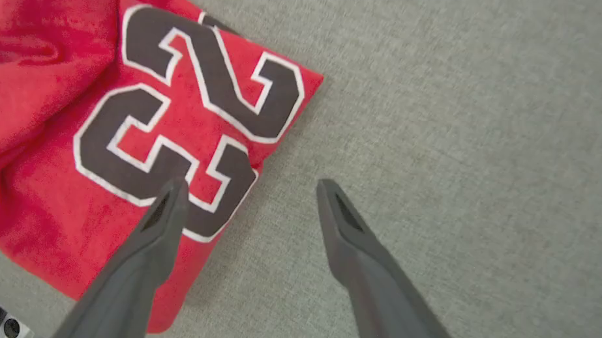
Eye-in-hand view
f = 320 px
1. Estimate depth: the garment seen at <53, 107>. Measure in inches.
It's roughly 5 inches from the lens.
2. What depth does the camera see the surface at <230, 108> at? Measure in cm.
That's 13 centimetres.
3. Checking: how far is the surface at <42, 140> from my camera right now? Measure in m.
0.12 metres, roughly.
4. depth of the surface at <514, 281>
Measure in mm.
I'd estimate 164 millimetres.
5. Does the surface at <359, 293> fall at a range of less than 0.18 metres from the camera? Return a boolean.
true
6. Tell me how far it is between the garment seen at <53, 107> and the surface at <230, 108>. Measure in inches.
Straight line: 3 inches.
